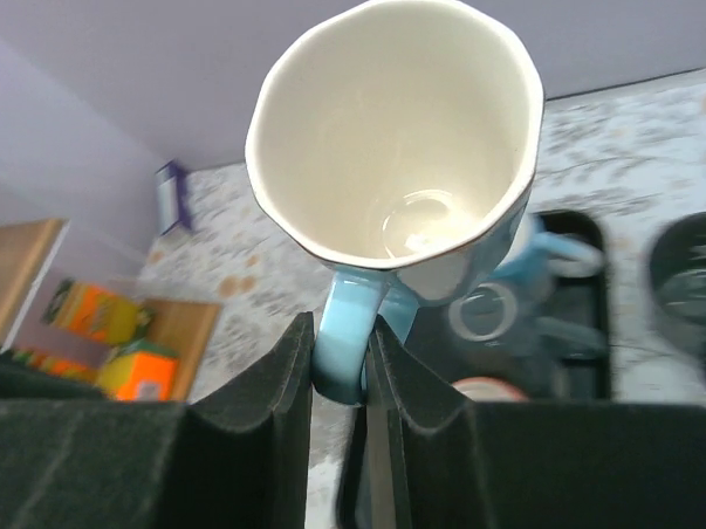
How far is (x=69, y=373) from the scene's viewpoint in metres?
0.61

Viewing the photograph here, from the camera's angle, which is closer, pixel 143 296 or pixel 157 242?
pixel 143 296

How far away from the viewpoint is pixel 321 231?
0.470 feet

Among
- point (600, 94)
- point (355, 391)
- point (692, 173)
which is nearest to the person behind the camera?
point (355, 391)

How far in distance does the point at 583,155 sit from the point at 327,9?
336 mm

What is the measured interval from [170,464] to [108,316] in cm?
73.4

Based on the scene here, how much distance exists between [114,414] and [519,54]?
111mm

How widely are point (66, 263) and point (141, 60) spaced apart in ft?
1.16

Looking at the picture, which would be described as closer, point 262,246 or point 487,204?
point 487,204

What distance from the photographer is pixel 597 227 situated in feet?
1.42

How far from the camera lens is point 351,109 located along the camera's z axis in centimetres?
15.0

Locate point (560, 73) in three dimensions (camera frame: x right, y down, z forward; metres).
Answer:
(0.243, -0.224, 0.538)

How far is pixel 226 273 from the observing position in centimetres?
71.1

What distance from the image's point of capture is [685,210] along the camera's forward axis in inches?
16.73

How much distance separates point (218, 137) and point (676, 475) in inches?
33.46

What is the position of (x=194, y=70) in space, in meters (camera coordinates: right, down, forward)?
(-0.235, -0.288, 0.675)

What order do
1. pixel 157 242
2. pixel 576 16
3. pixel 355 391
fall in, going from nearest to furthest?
pixel 355 391 < pixel 576 16 < pixel 157 242

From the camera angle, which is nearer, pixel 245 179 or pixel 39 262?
pixel 39 262

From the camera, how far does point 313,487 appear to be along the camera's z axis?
48.3 centimetres

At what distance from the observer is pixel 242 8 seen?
0.56 m

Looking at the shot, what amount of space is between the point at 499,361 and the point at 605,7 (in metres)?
0.38

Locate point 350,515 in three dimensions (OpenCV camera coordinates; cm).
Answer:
(-0.2, 24.2, 44.1)

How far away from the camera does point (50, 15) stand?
0.64m
